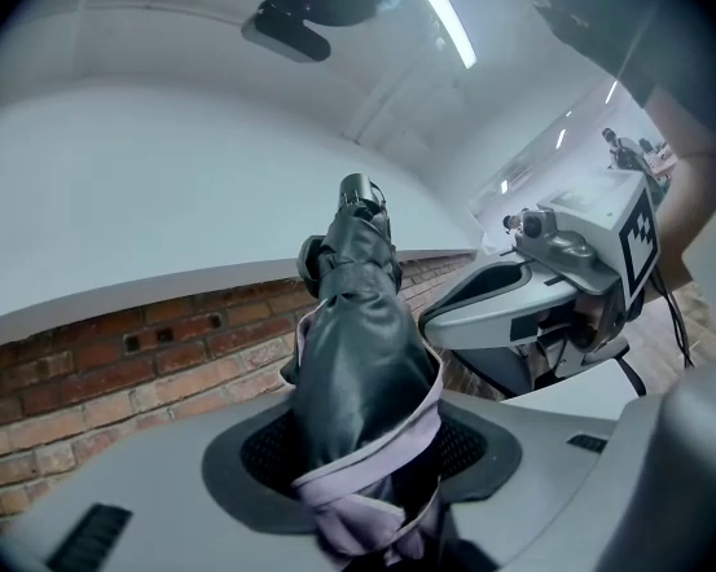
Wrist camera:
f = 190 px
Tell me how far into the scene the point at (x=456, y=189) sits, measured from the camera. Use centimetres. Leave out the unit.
264.5
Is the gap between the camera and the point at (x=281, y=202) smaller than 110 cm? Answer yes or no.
yes
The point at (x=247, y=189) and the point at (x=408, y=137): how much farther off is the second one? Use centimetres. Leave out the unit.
169.8
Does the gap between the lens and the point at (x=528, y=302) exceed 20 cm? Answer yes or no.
no
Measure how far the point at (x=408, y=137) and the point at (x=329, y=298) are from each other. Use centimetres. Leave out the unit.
296.2
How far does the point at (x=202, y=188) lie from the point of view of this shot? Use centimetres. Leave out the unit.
40.3
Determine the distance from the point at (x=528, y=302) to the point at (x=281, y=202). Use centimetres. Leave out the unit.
63.1
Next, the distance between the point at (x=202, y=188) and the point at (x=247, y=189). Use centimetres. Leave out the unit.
13.0
